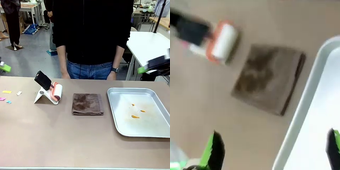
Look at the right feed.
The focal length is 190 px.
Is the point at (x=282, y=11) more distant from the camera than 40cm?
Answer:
Yes.
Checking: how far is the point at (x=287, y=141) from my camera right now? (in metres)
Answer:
About 0.381m.
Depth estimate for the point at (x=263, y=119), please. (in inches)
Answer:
About 18.1in.
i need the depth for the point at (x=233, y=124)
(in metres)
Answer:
About 0.510m.
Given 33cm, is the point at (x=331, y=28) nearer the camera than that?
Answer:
No.
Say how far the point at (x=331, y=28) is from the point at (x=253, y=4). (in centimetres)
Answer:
About 30.0cm.
